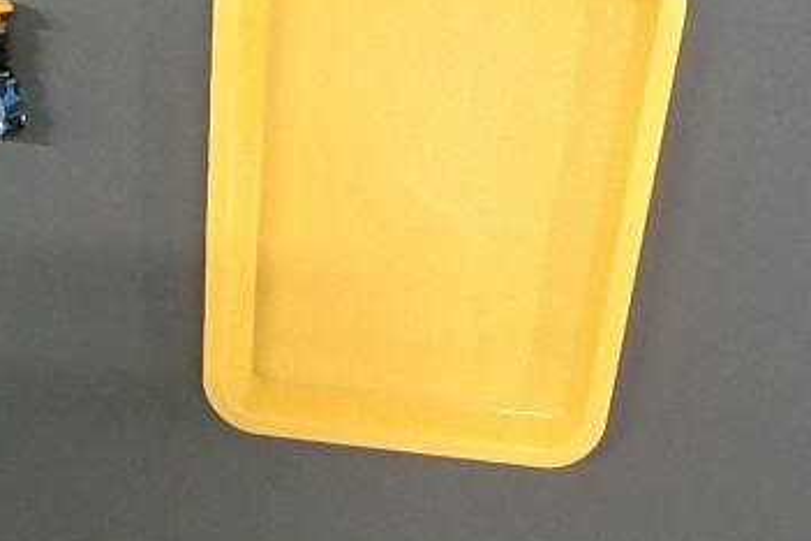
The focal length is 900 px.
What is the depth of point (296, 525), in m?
0.65
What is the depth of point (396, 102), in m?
0.55
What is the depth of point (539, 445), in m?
0.60
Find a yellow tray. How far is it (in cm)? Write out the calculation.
Pixel: (442, 84)
Opposite edges: (210, 153), (646, 211)
Span in pixels = sqrt((646 - 210)**2 + (211 - 153)**2) = 440 px
Actual span ~ 26.4 cm
Depth = focal length * actual span / span in pixels = 900 * 26.4 / 440 = 54.0 cm
